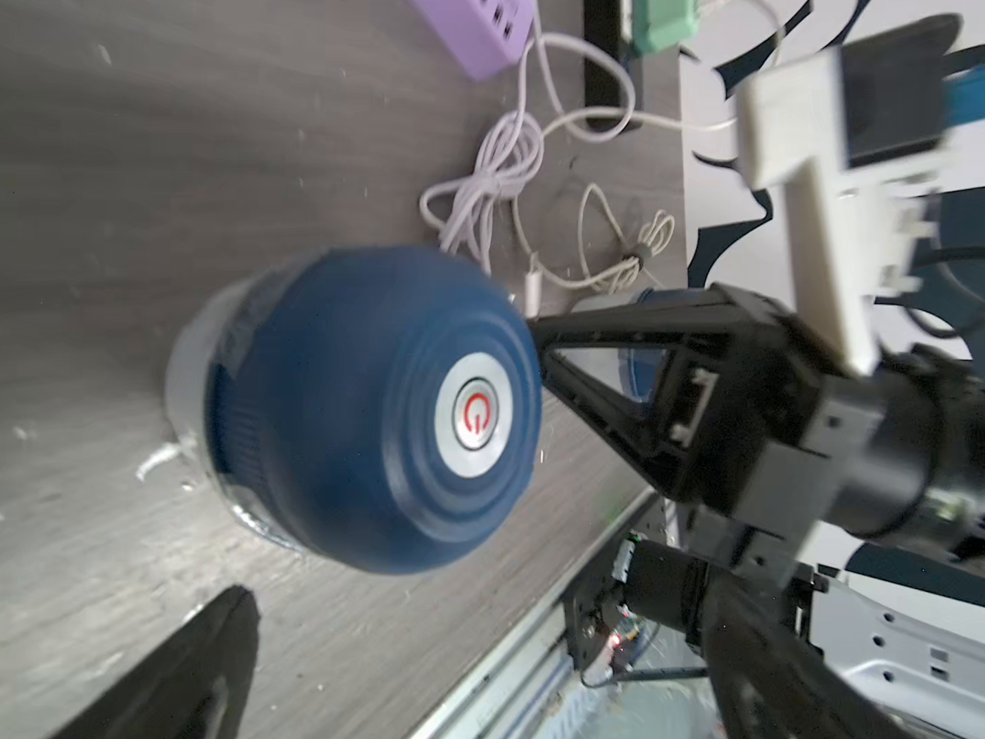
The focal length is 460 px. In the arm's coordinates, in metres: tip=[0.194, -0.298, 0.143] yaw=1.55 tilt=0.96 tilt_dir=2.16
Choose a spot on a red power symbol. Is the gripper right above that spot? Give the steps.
Red power symbol: at (478, 396)
Going straight down, the gripper lands at: (218, 499)
Error right in the image ≈ 0.013 m
Error up in the image ≈ 0.041 m
Image right, in the arm's axes = (cos(yaw), sin(yaw)) = (cos(1.55), sin(1.55)) = (0.021, 1.000)
Image up, in the arm's axes = (-sin(yaw), cos(yaw)) = (-1.000, 0.021)
Move = error right × image right + error up × image up = 0.013 × (0.021, 1.000) + 0.041 × (-1.000, 0.021) = (-0.041, 0.014) m
Target = tip + move = (0.194, -0.298) + (-0.041, 0.014) = (0.153, -0.284) m
Length of the move = √((-0.041)² + 0.014²) = 0.043 m
Lined up (within 0.02 m)? 0.043 ≥ 0.02, so no
